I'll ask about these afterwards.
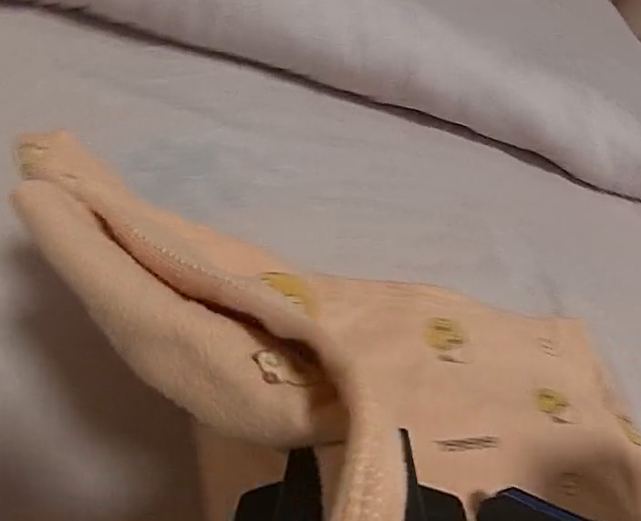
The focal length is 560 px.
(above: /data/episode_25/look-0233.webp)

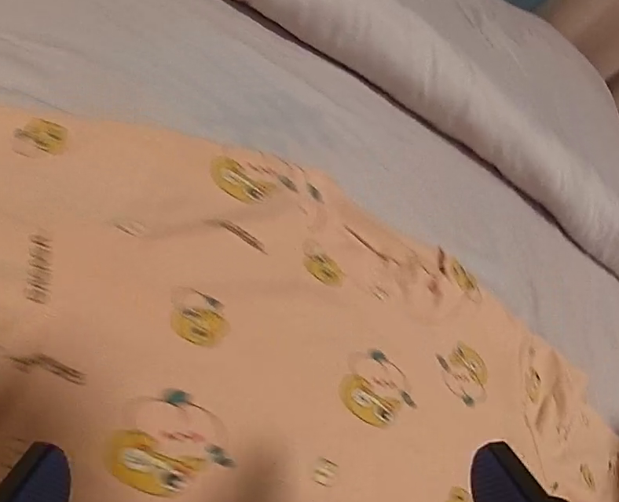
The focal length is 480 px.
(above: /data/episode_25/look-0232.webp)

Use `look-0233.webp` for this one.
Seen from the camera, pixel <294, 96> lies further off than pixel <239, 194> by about 8.5 cm.
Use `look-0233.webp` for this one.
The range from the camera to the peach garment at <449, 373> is 27.5 cm.
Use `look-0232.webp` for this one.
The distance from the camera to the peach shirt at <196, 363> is 19.4 cm.
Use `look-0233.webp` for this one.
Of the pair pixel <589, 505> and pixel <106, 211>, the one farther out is pixel <589, 505>.
